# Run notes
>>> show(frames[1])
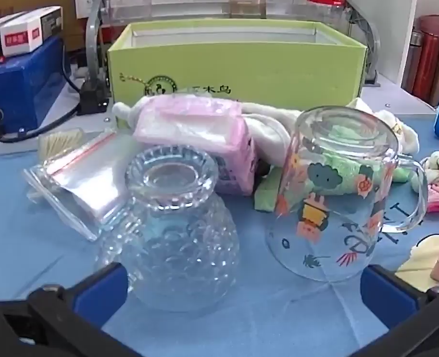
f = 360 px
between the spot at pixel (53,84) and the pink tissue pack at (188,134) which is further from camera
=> spot at pixel (53,84)
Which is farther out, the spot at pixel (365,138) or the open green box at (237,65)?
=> open green box at (237,65)
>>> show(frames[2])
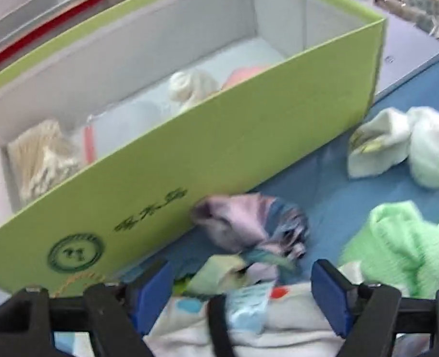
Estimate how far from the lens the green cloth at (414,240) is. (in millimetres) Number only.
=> 163
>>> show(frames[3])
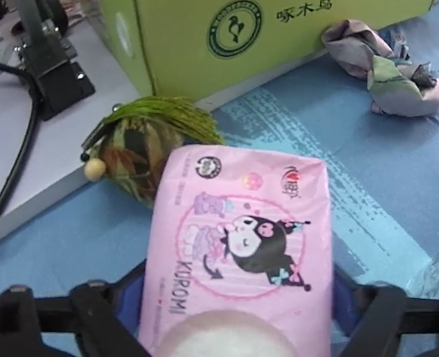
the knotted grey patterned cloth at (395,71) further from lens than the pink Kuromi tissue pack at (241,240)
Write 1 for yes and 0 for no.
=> 1
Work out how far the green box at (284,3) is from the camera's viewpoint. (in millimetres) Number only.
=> 180
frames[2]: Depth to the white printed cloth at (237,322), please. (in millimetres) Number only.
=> 137
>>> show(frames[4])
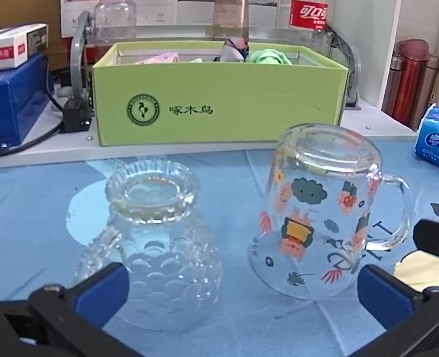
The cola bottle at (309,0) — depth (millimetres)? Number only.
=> 507
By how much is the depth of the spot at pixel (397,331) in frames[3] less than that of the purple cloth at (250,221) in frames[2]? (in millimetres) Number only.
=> 133
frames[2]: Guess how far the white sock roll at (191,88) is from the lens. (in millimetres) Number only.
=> 238
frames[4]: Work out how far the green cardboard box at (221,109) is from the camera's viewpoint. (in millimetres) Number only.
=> 378
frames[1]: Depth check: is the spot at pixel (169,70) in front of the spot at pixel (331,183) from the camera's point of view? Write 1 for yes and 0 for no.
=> 0
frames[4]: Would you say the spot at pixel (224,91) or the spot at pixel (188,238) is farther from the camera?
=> spot at pixel (224,91)
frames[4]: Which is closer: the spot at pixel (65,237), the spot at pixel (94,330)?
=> spot at pixel (94,330)
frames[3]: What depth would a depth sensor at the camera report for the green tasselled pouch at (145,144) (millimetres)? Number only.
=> 153
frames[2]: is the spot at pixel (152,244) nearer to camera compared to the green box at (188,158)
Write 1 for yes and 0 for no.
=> 0
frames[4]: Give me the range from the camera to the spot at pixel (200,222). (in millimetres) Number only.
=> 211
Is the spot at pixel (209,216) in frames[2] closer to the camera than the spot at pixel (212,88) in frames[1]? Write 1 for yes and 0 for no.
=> 1
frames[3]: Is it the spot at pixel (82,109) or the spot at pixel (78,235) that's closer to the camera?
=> spot at pixel (78,235)
